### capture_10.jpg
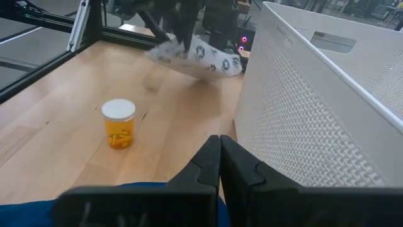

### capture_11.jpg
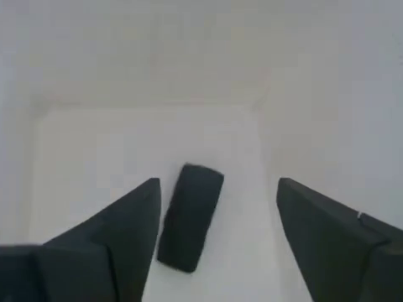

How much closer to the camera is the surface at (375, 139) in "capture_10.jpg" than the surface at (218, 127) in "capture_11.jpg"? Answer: 221 mm
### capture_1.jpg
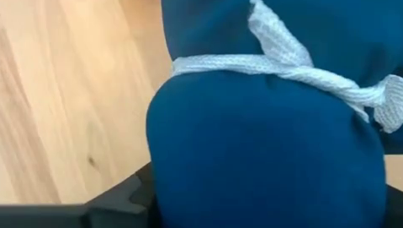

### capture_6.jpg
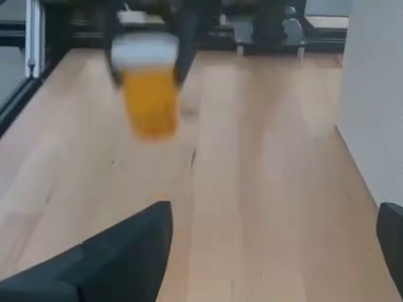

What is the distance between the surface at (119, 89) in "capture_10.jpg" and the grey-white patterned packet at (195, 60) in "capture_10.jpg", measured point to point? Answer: 179 mm
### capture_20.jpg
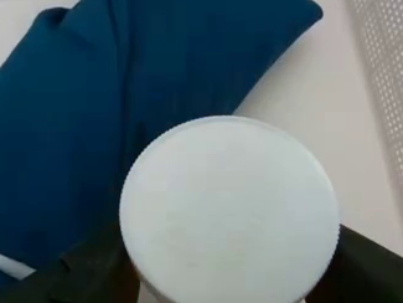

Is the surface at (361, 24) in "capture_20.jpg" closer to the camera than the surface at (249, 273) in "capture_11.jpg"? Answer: yes
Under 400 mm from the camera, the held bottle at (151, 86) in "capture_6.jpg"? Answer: yes
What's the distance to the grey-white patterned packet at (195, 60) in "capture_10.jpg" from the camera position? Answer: 380 mm
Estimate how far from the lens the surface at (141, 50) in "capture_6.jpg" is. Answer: 244 mm
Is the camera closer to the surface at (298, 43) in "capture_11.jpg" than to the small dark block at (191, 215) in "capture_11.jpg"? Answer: yes
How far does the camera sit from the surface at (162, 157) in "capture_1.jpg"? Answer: 72 mm
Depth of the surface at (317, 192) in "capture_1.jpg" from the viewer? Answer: 66 mm
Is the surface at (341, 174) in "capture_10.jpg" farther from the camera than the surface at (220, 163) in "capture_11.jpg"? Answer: no
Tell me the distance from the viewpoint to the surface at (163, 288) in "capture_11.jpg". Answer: 266 mm
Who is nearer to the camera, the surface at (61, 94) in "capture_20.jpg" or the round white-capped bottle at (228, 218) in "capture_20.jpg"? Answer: the round white-capped bottle at (228, 218) in "capture_20.jpg"
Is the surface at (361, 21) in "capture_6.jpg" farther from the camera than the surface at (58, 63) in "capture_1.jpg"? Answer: yes
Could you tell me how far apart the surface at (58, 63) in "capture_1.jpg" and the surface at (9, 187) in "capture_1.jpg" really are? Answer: 99 mm
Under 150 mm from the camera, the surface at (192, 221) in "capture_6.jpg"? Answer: no
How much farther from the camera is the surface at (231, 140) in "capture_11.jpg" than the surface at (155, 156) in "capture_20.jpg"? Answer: 232 mm
